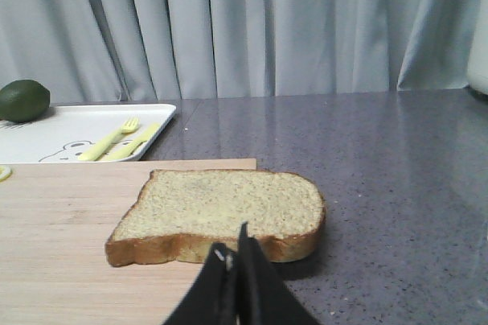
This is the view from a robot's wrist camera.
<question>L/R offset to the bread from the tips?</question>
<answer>Left by 3.5 centimetres</answer>
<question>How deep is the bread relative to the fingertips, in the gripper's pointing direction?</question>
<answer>15.3 centimetres</answer>
